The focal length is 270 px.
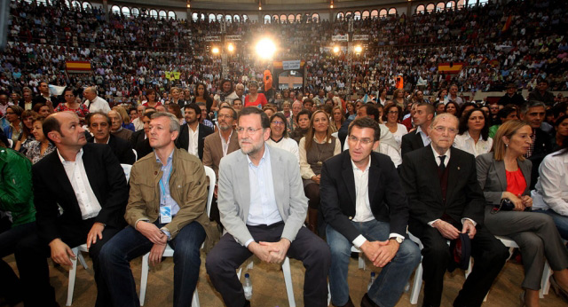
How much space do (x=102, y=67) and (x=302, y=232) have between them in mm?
23489

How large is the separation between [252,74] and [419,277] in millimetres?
19278

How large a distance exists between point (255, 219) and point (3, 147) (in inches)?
92.4

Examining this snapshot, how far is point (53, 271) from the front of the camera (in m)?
3.11

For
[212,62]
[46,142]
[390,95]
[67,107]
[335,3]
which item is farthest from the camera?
[335,3]

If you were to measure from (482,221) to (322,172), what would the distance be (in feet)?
4.88

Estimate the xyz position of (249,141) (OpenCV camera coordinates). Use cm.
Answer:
(-29, -10, 230)

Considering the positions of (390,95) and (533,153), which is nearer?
(533,153)

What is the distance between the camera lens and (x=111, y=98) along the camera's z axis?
1652cm

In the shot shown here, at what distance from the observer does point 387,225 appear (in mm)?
2535

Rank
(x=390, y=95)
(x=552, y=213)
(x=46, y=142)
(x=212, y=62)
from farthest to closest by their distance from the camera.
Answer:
(x=212, y=62) → (x=390, y=95) → (x=46, y=142) → (x=552, y=213)

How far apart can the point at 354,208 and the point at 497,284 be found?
1733 millimetres

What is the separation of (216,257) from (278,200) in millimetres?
680

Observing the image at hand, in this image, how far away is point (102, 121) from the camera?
11.3 ft

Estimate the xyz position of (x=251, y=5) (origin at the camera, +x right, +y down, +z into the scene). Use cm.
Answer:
(-394, -1797, 3306)

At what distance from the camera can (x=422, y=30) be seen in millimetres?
26266

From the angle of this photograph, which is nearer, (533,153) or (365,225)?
(365,225)

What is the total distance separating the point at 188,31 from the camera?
30281 mm

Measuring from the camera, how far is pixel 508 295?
2604 mm

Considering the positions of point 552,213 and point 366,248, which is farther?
point 552,213

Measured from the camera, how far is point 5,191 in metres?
2.44

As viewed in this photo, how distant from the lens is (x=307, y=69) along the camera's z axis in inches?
954

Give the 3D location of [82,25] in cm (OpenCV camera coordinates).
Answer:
(-1774, -1127, 2389)
